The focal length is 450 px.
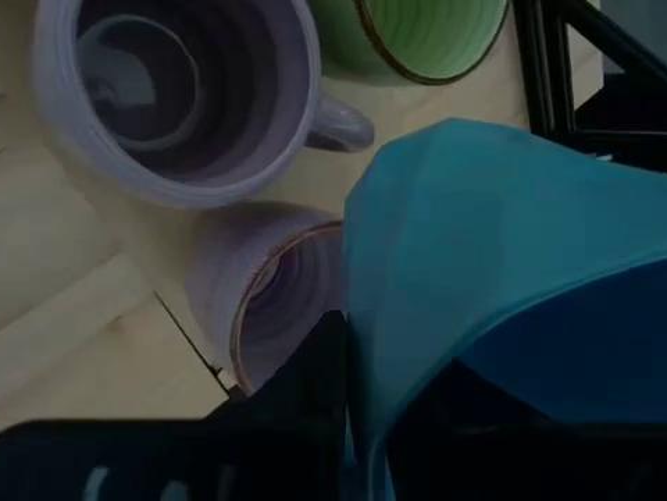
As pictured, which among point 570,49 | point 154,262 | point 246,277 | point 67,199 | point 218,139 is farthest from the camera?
point 570,49

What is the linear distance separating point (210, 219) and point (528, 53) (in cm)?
53.7

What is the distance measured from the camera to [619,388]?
13.5 cm

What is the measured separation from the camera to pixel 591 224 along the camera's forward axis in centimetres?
8.1

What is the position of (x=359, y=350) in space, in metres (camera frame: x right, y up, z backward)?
(0.005, -0.019, -0.088)

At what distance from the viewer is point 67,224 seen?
34.5cm

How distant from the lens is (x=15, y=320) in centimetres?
34.1

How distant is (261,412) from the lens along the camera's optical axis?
59 millimetres

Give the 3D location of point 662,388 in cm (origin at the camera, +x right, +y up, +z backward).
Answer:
(9.4, -4.0, -13.0)

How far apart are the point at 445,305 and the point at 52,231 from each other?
0.352 metres

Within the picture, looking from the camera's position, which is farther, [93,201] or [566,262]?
[93,201]

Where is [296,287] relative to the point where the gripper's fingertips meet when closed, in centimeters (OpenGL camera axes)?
(-2.8, -0.1, -14.3)

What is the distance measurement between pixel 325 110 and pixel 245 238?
61 mm

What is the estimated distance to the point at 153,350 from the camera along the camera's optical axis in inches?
16.38

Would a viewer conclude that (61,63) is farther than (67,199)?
No

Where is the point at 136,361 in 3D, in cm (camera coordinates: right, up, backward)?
(-18.2, -10.2, -41.0)

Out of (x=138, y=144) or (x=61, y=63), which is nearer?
(x=61, y=63)

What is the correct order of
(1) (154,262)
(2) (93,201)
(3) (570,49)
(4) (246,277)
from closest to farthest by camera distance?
1. (4) (246,277)
2. (2) (93,201)
3. (1) (154,262)
4. (3) (570,49)

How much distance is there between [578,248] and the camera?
0.255 ft

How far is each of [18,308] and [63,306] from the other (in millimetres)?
31

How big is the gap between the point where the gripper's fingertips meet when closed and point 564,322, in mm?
67

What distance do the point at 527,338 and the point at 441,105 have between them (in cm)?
45.5

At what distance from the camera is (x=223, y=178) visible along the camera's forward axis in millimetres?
154

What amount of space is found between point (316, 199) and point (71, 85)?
0.195 metres

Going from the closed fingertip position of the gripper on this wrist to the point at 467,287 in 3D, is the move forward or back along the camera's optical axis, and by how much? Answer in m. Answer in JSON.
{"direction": "back", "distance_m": 0.028}

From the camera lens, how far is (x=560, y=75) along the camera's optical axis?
62.3 cm

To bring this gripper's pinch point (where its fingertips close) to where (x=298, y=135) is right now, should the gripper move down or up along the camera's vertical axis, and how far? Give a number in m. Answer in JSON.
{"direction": "up", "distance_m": 0.060}
